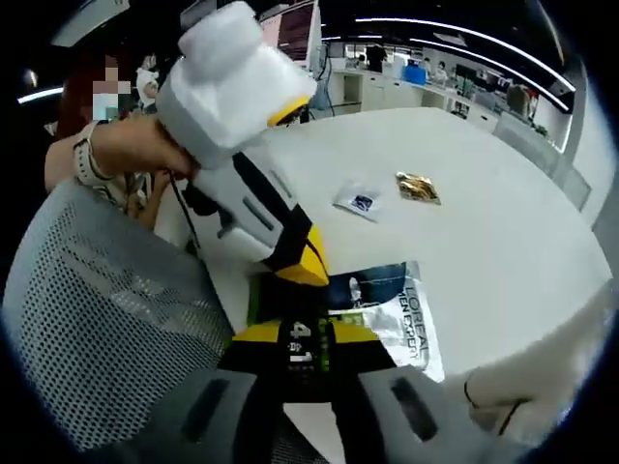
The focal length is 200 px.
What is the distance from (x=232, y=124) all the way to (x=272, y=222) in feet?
0.216

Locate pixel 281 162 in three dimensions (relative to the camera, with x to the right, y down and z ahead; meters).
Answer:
(-0.043, -0.116, 0.329)

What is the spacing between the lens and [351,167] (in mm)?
308

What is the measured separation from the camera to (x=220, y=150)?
0.080 metres

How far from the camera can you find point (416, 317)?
142 mm

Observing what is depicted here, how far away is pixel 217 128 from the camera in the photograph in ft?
0.237

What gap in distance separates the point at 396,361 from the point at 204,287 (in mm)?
186

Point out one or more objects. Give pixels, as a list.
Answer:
- white table [503,222]

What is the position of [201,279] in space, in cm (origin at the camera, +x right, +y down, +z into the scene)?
(-10.9, 5.0, 18.6)

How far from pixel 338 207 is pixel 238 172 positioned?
0.485 feet

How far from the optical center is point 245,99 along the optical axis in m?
0.069

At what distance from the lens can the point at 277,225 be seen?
127mm

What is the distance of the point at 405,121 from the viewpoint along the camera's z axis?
0.502 meters

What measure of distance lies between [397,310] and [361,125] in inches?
18.11

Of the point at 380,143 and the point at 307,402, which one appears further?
the point at 380,143

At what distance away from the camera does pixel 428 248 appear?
0.629 ft

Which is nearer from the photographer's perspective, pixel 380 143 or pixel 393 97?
pixel 380 143

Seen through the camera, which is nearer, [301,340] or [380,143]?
[301,340]
